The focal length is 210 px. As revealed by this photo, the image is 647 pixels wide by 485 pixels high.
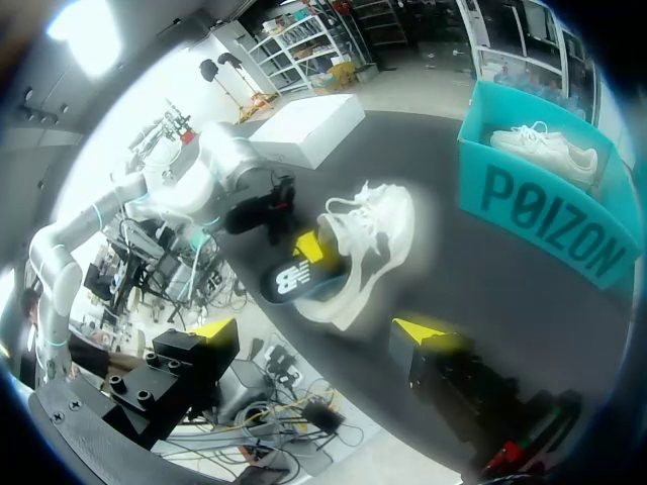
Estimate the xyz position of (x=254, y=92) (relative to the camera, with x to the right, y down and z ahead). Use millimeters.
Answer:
(-1414, -3481, 3804)

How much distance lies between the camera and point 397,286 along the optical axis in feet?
1.104

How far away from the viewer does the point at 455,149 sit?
0.399 meters

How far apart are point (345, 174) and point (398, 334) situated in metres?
0.494

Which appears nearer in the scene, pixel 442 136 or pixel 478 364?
pixel 478 364

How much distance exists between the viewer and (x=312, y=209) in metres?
0.520

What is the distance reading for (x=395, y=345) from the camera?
9.3cm

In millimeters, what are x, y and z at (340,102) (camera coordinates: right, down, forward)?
(75, -451, 563)

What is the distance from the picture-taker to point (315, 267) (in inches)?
10.99

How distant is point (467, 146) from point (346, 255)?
0.240m

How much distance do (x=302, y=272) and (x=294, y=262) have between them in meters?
0.018

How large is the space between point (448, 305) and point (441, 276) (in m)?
0.051

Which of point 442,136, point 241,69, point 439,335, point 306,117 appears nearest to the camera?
point 439,335

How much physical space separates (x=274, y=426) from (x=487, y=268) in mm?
1172

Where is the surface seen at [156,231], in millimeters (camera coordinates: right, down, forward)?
(-2576, -214, 2730)

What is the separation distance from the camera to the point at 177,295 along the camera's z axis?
67.98 inches

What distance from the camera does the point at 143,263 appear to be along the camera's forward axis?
9.221 feet

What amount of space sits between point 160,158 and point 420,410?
4556 millimetres

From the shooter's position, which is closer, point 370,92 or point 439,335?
point 439,335

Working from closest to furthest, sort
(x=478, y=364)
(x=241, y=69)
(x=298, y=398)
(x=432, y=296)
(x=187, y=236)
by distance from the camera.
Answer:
(x=478, y=364) → (x=432, y=296) → (x=298, y=398) → (x=187, y=236) → (x=241, y=69)

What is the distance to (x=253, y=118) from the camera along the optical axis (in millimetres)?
4066

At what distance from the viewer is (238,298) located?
5.197 ft

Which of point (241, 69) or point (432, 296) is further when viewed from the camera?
point (241, 69)
